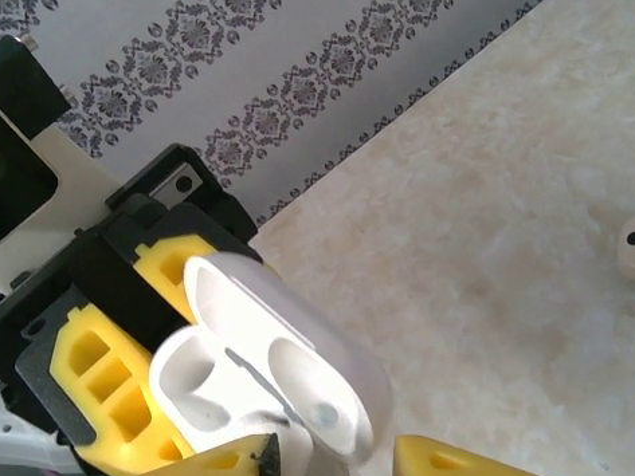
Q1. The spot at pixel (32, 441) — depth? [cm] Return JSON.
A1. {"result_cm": 34.9}

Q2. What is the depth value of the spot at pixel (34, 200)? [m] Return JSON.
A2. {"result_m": 0.145}

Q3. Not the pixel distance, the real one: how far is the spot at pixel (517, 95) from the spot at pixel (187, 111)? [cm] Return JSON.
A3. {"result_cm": 36.7}

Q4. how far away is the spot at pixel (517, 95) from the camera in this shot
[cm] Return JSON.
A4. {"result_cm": 55.5}

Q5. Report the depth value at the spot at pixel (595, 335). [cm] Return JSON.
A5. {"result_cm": 36.3}

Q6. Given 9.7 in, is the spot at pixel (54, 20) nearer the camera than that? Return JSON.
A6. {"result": false}

